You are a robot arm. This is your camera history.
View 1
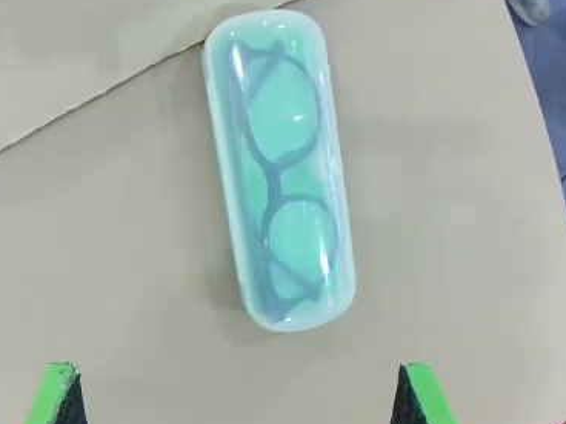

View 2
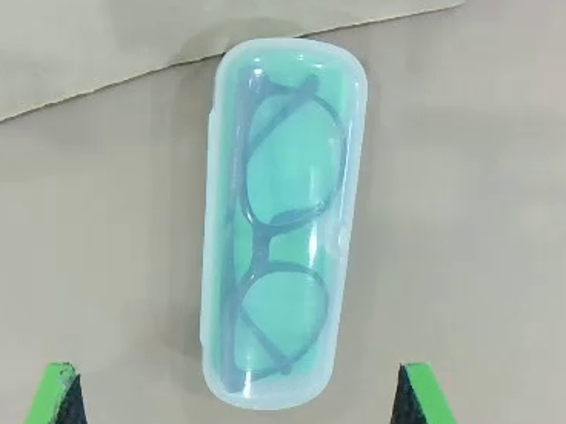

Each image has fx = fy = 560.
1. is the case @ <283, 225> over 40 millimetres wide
Yes
